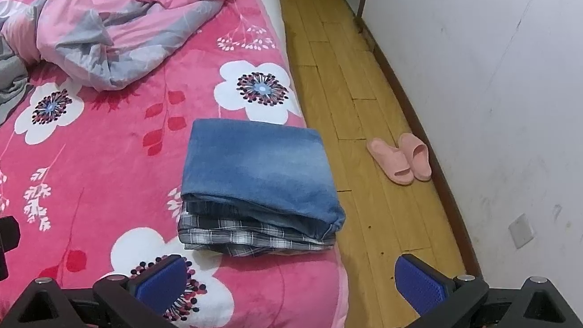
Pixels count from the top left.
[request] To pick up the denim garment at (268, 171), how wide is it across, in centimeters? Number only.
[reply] 24.1
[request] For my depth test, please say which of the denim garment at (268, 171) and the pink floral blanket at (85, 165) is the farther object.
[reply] pink floral blanket
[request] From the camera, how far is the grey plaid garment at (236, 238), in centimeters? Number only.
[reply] 48.5
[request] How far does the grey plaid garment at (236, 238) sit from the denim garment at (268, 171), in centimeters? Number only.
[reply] 11.4
